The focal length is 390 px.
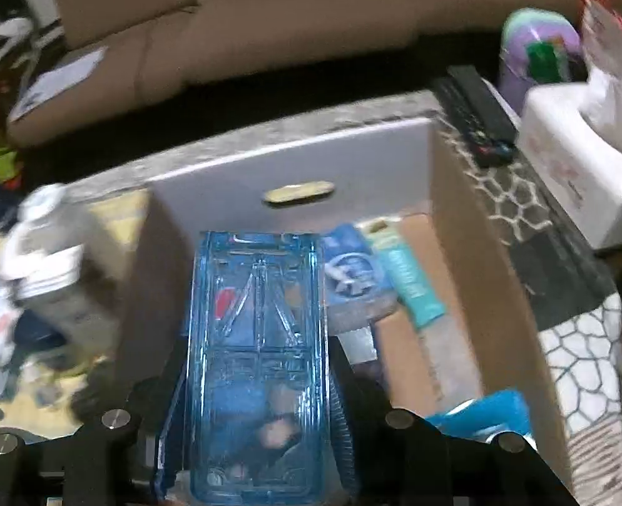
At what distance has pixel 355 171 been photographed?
0.34m

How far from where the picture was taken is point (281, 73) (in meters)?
0.90

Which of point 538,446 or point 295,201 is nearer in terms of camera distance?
point 538,446

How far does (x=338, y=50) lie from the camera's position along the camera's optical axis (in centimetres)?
84.7

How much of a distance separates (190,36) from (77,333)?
0.90m

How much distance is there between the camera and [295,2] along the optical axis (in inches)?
34.82

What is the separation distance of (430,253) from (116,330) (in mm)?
275

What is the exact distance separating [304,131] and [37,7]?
1.58 metres

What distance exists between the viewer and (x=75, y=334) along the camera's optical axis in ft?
0.95

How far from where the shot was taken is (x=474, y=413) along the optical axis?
0.633 ft

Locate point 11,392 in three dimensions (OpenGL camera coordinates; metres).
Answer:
(-0.327, -0.161, -0.314)

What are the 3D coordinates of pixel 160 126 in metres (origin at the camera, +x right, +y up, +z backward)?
(-0.405, 0.349, -0.957)

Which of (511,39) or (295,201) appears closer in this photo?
(295,201)

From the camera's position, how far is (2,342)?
1.061 ft

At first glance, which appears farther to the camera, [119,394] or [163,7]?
[163,7]

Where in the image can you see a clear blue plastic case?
(259, 343)

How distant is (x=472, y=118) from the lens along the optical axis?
43.7 cm

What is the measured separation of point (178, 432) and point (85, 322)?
25.3 cm
